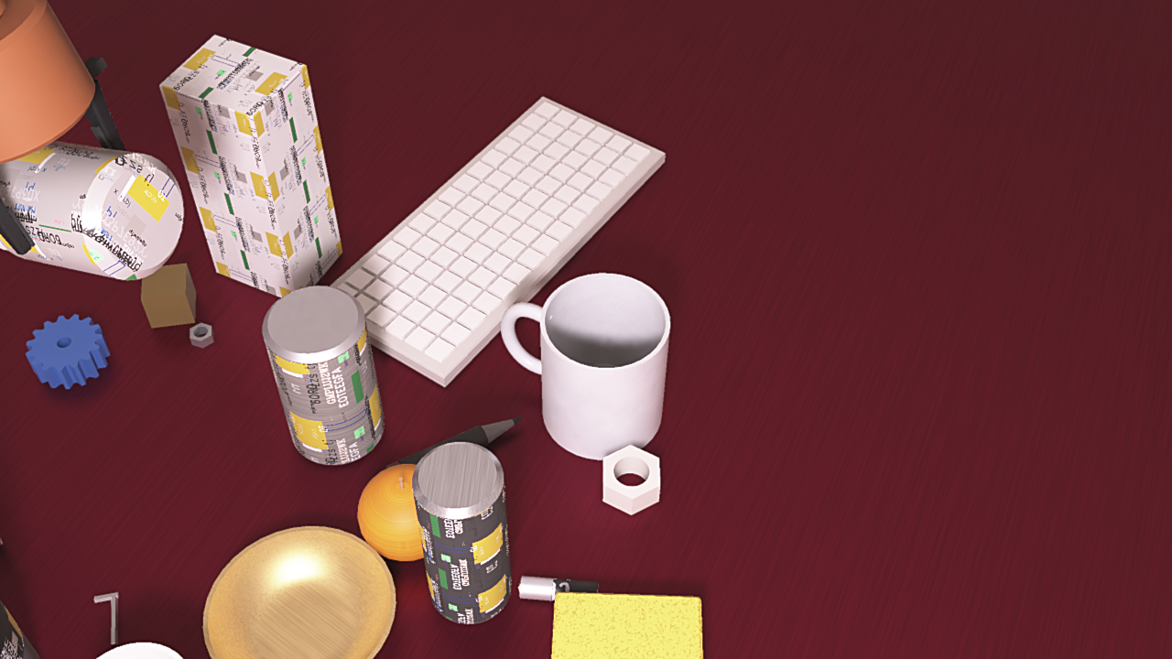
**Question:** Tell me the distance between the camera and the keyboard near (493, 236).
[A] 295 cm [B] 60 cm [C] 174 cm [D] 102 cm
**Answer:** D

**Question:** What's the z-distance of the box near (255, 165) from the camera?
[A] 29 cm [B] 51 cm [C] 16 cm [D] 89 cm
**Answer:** D

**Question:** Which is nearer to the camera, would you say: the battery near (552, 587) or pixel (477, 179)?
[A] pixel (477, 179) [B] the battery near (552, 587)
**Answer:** B

